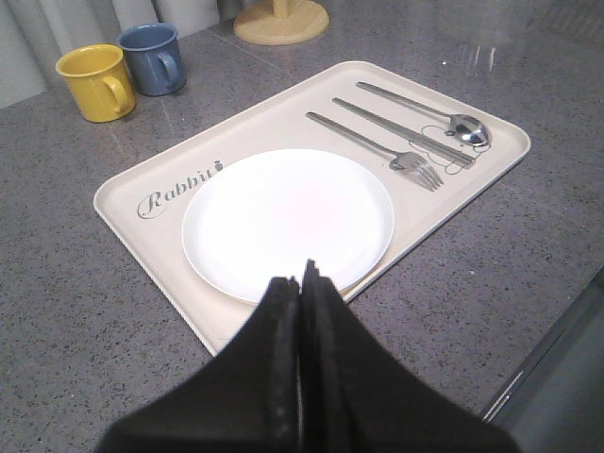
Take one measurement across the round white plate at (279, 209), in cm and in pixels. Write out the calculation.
True size ≈ 18.0 cm
Opposite edges: (183, 239), (391, 207)
Apparent size = √((391 - 183)² + (239 - 207)²) = 210 px
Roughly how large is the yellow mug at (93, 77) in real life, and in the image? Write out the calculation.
True size ≈ 9.2 cm
Opposite edges: (85, 47), (106, 121)
Apparent size = √((106 - 85)² + (121 - 47)²) = 77 px
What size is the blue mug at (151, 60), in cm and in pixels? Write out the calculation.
True size ≈ 9.0 cm
Opposite edges: (144, 25), (158, 94)
Apparent size = √((158 - 144)² + (94 - 25)²) = 70 px
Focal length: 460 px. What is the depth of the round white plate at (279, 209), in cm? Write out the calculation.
Distance = focal length × true size / apparent size = 460 × 18.0 / 210 = 39.4 cm
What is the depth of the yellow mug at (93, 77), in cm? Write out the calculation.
Distance = focal length × true size / apparent size = 460 × 9.2 / 77 = 55.0 cm
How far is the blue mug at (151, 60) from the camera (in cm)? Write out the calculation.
Distance = focal length × true size / apparent size = 460 × 9.0 / 70 = 59.1 cm
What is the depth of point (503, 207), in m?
0.420
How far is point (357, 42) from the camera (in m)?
0.673
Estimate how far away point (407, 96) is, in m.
0.558
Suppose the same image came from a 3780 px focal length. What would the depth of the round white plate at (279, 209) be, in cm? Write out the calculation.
Distance = focal length × true size / apparent size = 3780 × 18.0 / 210 = 324.0 cm
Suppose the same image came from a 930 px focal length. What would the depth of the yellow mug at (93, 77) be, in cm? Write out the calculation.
Distance = focal length × true size / apparent size = 930 × 9.2 / 77 = 111.1 cm
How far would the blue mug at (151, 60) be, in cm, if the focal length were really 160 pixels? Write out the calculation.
Distance = focal length × true size / apparent size = 160 × 9.0 / 70 = 20.6 cm
